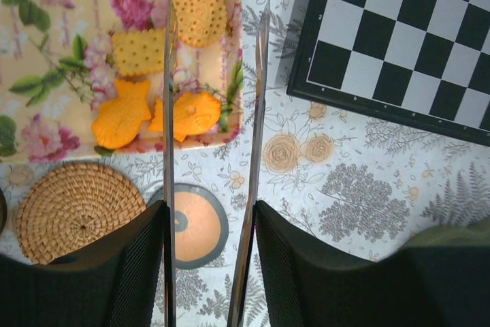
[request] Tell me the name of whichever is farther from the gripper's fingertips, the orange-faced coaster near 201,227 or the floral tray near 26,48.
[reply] the floral tray
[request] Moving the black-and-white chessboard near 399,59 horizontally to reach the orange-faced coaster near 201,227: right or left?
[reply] left
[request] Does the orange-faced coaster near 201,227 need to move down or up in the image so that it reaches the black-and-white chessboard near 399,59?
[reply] up
